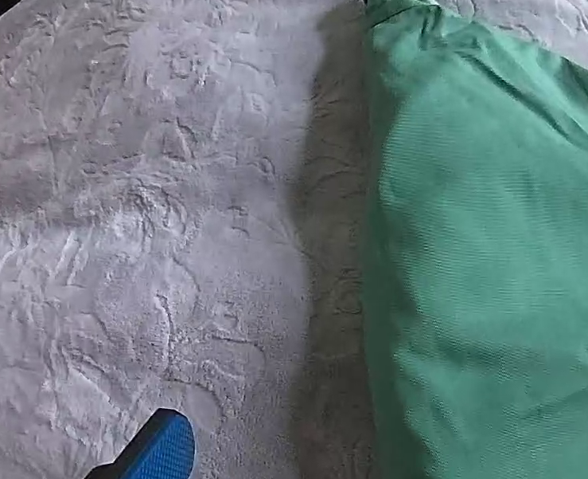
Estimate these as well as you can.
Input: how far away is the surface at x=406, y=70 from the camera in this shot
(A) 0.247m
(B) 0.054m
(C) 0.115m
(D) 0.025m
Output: A
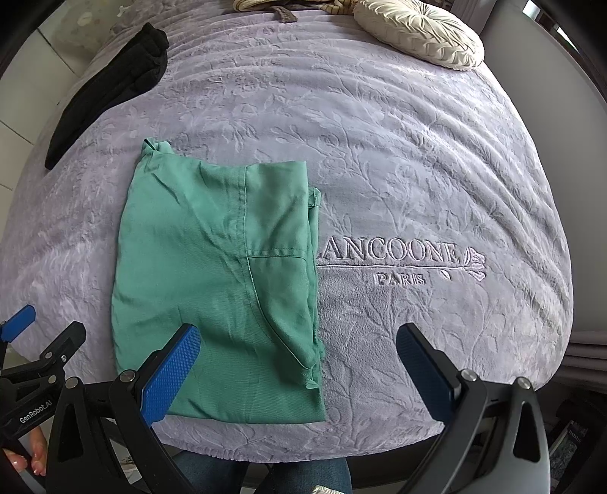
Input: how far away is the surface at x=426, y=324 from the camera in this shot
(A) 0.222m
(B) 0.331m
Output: A
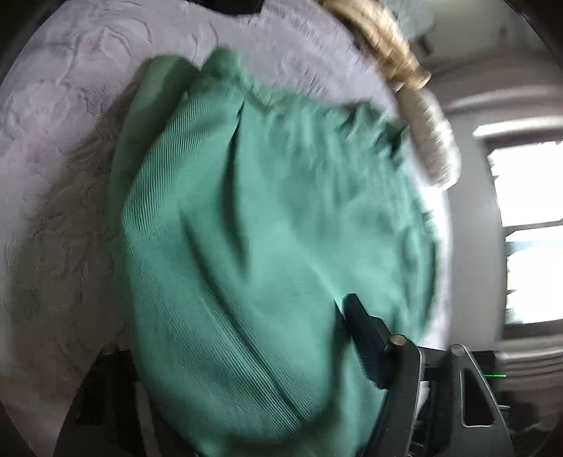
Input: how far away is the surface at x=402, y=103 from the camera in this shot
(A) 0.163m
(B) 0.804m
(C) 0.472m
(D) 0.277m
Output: C
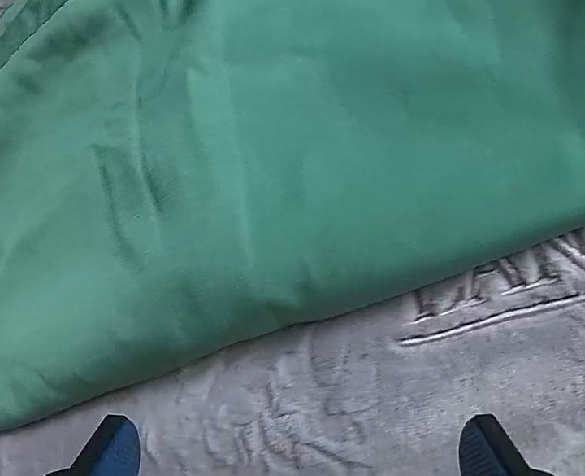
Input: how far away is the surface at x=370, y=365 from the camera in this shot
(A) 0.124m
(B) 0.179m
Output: B
